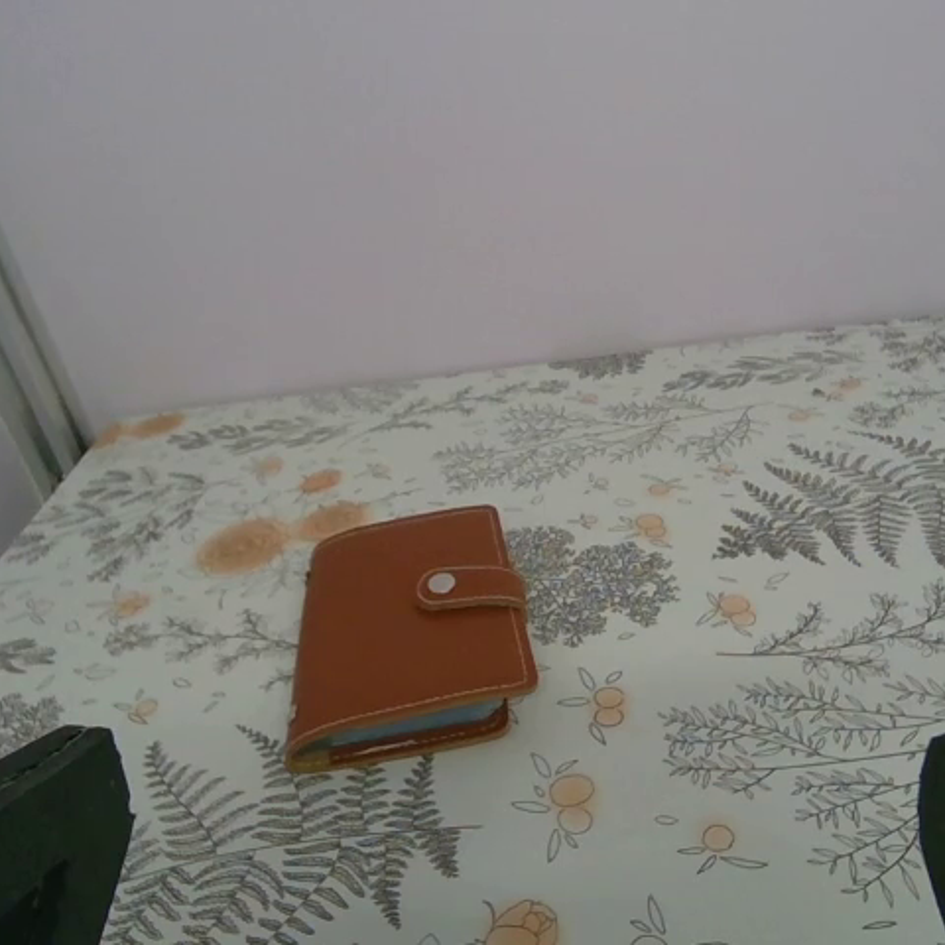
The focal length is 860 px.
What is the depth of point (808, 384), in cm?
43.2
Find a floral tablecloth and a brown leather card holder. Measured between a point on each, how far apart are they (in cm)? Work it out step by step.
Floral tablecloth: pixel (890, 591), depth ≈ 29.7 cm
Brown leather card holder: pixel (412, 634), depth ≈ 28.6 cm
Difference across the image ≈ 16.7 cm
Depth difference = 29.7 − 28.6 = 1.1 cm
Straight-line distance = √(difference across the image² + depth difference²) = √(16.7² + 1.1²) = 16.7 cm
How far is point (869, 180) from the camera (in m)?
0.448
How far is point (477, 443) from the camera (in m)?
0.426
